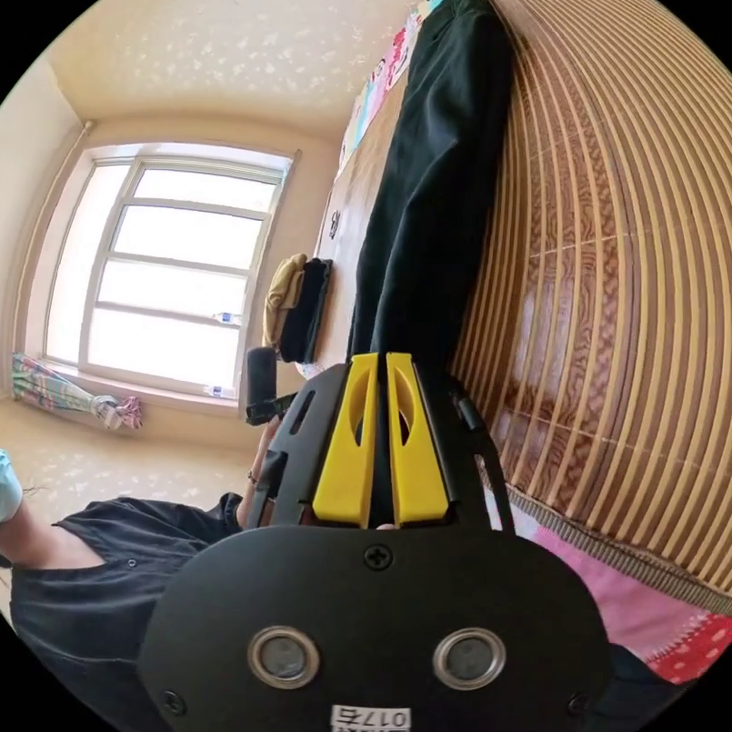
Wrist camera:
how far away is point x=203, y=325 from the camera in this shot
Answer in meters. The depth is 1.62 m.
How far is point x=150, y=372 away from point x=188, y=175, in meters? Straight line: 1.57 m.
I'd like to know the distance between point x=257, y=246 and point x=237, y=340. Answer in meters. Just about 0.68 m.
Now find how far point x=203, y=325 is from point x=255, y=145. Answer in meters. Straight line: 1.39 m.
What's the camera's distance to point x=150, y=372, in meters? 1.52 m, roughly.
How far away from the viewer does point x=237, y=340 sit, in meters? The camera is 1.61 m from point x=237, y=340.
